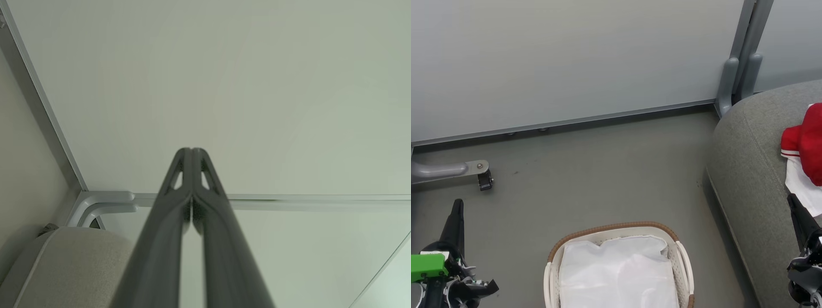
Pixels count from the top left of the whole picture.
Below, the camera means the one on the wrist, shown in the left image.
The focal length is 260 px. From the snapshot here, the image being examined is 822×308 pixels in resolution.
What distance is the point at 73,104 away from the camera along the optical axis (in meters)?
0.648

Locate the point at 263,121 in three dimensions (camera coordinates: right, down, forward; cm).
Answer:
(14.8, -8.4, 67.3)

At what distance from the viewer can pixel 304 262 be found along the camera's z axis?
1139 millimetres

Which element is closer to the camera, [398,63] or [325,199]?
[398,63]

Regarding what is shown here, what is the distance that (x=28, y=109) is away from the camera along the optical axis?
0.670m

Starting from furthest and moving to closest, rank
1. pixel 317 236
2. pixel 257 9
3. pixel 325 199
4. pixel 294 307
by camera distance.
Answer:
pixel 294 307, pixel 317 236, pixel 325 199, pixel 257 9

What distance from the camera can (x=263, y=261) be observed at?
1.145 meters

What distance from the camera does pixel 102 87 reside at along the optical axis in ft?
2.014

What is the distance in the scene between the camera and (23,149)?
65.3 centimetres

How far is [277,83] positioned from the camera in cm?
60.1

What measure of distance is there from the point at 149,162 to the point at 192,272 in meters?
0.637

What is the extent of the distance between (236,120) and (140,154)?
29.4 cm

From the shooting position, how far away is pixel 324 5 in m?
0.489

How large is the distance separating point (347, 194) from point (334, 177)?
97mm

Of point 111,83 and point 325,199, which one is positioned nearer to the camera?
point 111,83

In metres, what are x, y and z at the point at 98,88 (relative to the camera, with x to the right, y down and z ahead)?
(-0.260, -0.161, 0.616)

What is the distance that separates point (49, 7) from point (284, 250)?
110.6 cm
